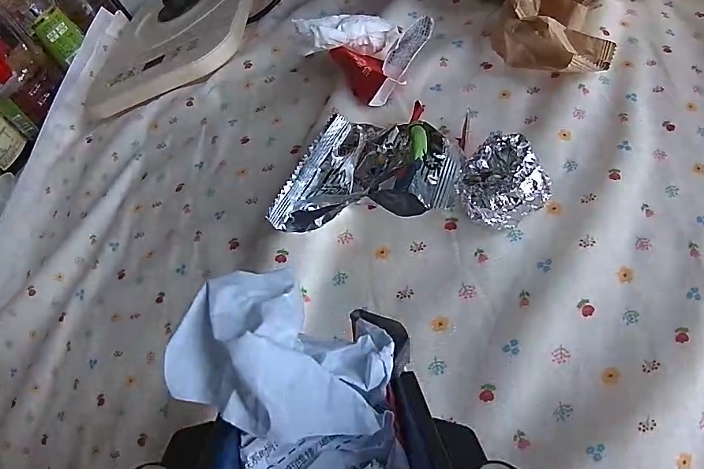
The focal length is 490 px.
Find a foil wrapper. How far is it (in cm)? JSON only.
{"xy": [506, 185], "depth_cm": 19.6}
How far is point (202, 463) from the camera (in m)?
0.083
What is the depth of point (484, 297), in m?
0.207
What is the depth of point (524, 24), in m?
0.242
